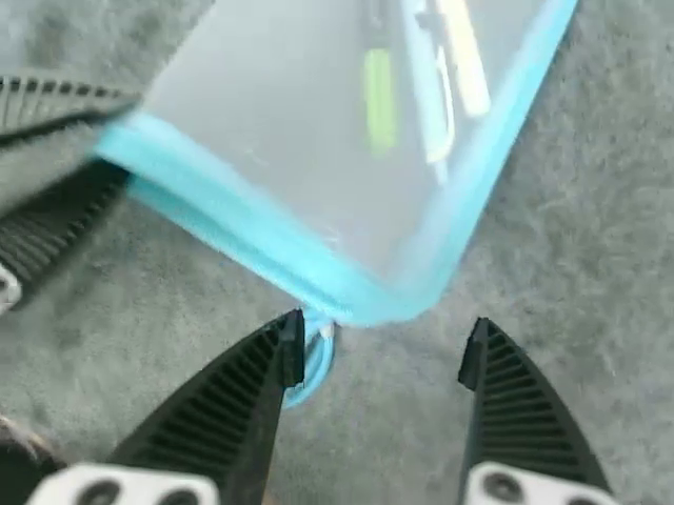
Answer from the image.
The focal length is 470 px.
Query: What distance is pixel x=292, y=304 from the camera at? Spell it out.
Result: twenty-six centimetres
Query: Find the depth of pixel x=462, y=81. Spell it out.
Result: twenty-four centimetres
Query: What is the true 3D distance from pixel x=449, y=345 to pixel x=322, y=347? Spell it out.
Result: seven centimetres
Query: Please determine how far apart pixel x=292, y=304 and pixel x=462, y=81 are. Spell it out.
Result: fifteen centimetres
